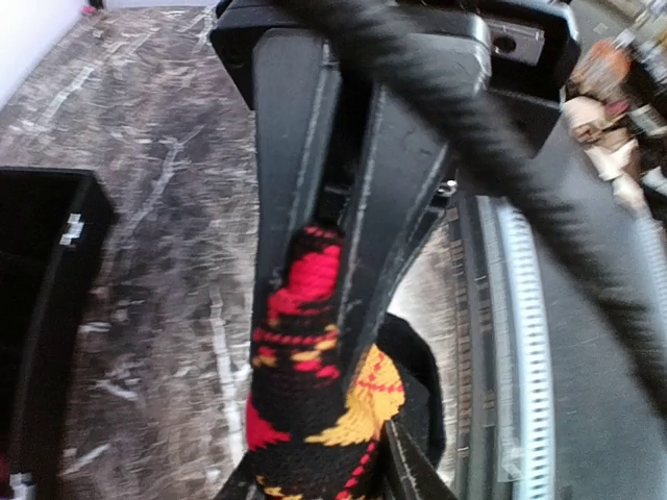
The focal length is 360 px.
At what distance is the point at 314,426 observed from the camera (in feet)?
0.215

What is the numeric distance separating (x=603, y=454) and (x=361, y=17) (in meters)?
0.500

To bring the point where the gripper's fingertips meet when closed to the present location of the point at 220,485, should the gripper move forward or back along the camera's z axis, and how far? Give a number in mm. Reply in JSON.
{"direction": "forward", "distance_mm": 158}

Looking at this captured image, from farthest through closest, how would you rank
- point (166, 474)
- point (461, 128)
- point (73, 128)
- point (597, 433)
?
point (73, 128) → point (597, 433) → point (166, 474) → point (461, 128)

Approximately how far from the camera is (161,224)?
0.351 meters

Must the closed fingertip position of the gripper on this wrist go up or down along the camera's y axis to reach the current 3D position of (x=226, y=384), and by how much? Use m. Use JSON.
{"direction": "down", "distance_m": 0.063}

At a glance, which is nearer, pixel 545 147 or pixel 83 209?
pixel 83 209

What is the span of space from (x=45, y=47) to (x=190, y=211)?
56.0 centimetres

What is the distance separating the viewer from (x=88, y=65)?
0.456m

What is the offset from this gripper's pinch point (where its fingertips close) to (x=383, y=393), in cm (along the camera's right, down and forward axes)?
(1.4, -1.5, 0.0)

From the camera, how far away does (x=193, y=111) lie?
0.430m

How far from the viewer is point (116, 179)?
36.7 cm

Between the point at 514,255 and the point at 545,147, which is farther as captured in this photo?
the point at 545,147

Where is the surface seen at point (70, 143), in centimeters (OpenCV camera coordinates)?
(-34.1, -14.5, 38.1)

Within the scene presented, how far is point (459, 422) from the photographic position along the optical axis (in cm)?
30.5

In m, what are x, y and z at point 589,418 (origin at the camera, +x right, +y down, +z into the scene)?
(0.316, 0.199, 0.314)

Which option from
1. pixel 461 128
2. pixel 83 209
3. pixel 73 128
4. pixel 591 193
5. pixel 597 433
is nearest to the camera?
pixel 461 128

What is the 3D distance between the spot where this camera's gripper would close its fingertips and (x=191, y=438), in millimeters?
235

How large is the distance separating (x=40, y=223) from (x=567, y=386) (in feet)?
1.995

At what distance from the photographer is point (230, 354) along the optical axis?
30.5 cm

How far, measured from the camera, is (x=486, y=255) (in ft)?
1.297

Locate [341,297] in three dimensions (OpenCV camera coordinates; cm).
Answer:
(0.3, 0.9, 7.0)

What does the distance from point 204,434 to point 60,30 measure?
31.80 inches

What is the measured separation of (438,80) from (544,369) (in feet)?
1.283

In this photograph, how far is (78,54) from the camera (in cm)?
46.9

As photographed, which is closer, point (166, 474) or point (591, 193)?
point (166, 474)
